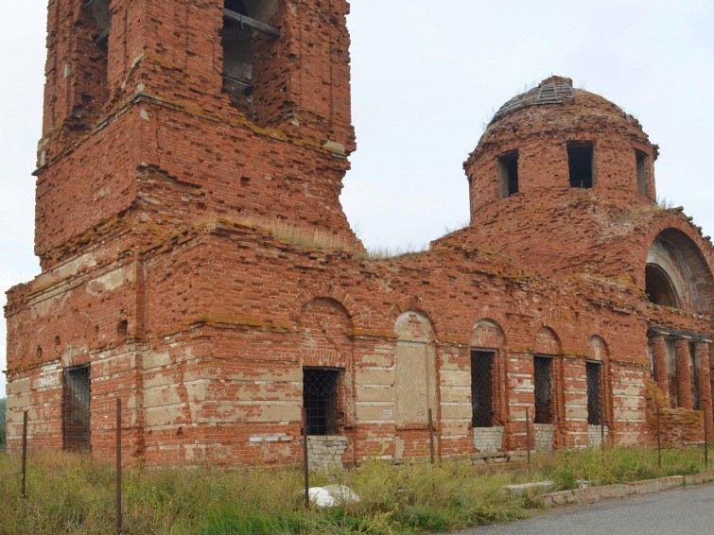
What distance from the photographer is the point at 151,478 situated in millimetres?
9503

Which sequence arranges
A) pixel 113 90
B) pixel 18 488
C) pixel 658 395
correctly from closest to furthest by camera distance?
1. pixel 18 488
2. pixel 113 90
3. pixel 658 395

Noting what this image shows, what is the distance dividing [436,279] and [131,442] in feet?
20.6

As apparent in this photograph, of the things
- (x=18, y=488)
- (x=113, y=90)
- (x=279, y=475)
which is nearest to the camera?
(x=18, y=488)

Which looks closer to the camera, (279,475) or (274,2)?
(279,475)

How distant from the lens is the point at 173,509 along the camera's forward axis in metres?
8.42

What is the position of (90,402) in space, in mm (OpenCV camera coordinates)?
(-4868, 2463, 14672)

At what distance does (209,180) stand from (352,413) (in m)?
5.19

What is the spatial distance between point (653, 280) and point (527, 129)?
6.45 meters

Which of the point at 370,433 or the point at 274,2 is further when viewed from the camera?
the point at 274,2

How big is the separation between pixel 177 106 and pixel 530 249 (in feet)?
44.5

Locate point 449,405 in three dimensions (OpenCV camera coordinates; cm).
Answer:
(175, 261, 1502)

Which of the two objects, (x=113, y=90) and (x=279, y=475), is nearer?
(x=279, y=475)

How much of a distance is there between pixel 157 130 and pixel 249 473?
697 cm

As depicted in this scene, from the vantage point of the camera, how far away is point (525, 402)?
16694 millimetres

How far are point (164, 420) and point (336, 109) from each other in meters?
8.39

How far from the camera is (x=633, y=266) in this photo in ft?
72.6

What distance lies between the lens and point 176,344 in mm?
12313

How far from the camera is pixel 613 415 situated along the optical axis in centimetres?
1931

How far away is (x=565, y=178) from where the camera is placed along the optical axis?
25.9 metres

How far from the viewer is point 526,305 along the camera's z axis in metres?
17.2

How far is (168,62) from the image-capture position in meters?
15.1

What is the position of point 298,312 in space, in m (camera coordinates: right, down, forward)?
(-0.93, 0.72, 12.77)
